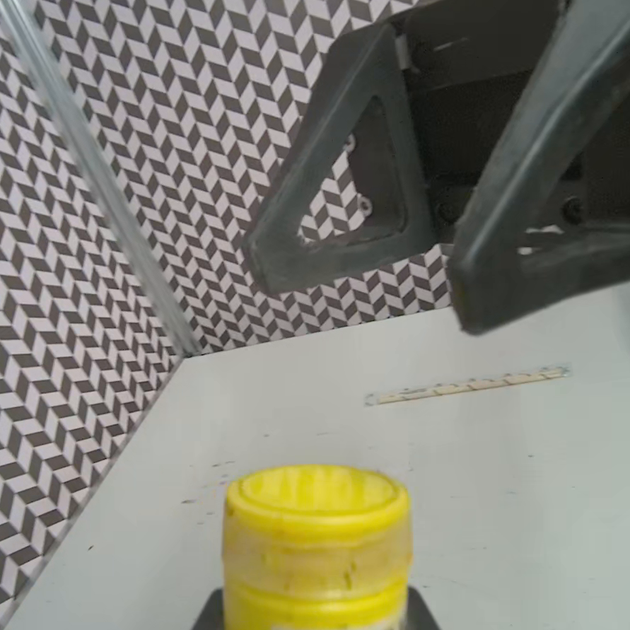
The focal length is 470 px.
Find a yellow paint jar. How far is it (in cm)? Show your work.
Pixel: (317, 522)
Opposite edges: (224, 594), (406, 594)
Size in the image = 406 - 224 = 182 px
Physical size ≈ 2.9 cm
Distance = focal length × physical size / size in the image = 470 × 2.9 / 182 = 7.5 cm
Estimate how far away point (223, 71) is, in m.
0.642
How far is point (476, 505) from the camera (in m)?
0.409
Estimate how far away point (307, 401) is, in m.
0.609
